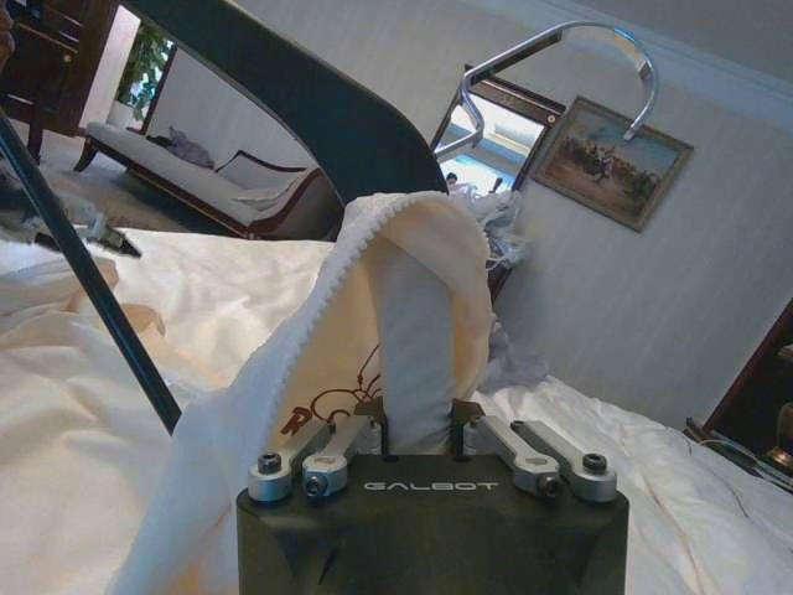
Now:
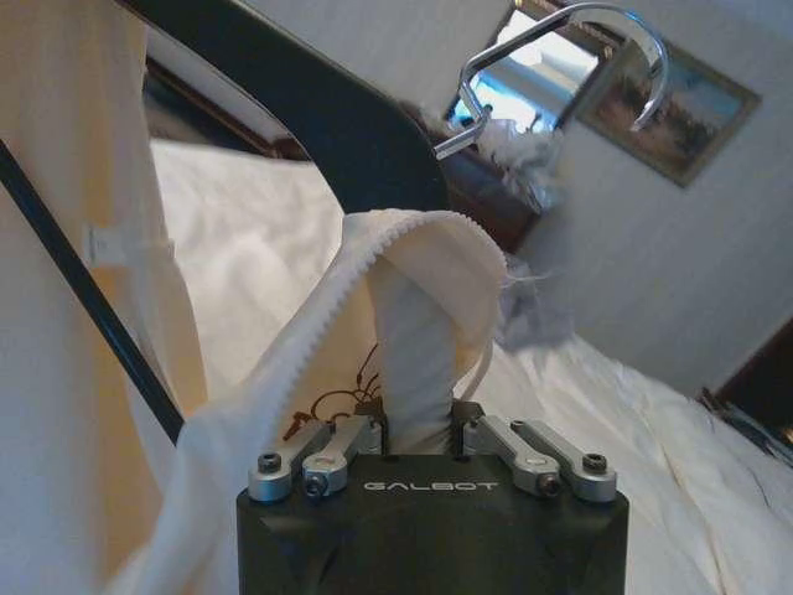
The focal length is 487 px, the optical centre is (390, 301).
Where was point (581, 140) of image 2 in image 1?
[539, 198]
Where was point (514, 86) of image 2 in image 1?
[474, 155]
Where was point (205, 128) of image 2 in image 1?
[183, 221]
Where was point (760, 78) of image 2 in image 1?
[688, 131]
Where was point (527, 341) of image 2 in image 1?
[501, 384]
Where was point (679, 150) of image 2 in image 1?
[630, 199]
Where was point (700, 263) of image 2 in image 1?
[667, 300]
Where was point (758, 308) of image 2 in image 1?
[729, 337]
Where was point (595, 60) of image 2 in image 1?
[541, 127]
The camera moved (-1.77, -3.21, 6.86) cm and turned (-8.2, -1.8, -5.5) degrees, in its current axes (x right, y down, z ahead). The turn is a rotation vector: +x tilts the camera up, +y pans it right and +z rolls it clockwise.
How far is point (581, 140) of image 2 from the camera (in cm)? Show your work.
Match in image 1: (539, 198)
Lens distortion: small
Without the rotation = (539, 198) rotated by (8.2, 1.8, 5.5) degrees = (575, 138)
Parallax in x = 575 - 581 = -6 px, too small to triangulate
Depth by eye ≈ 312.4 cm
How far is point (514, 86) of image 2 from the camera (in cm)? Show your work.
Match in image 1: (474, 155)
Lens distortion: small
Without the rotation = (474, 155) rotated by (8.2, 1.8, 5.5) degrees = (513, 84)
Parallax in y = 84 - 86 = -2 px, too small to triangulate
Depth by eye ≈ 315.8 cm
